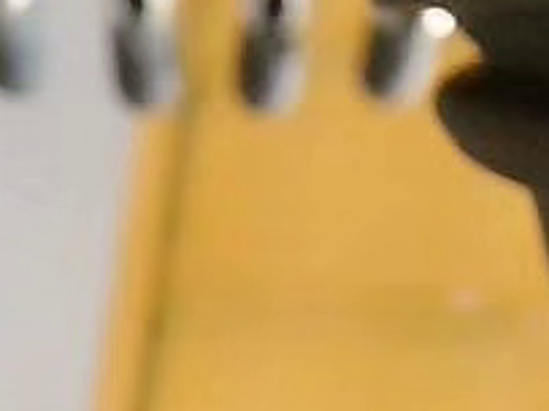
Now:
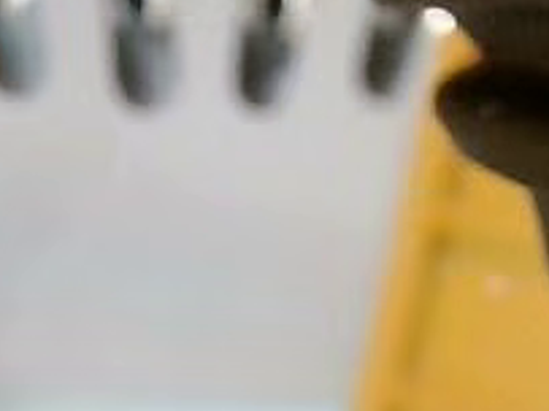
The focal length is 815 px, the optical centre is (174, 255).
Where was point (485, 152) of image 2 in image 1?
on the gripper
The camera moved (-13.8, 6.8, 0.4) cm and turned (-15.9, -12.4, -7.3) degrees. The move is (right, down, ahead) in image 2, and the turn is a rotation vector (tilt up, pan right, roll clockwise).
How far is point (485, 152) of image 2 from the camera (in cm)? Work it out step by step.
Same point in image 1: it moves with the camera, so can't triangulate
Depth by eye ≈ 12.1 cm
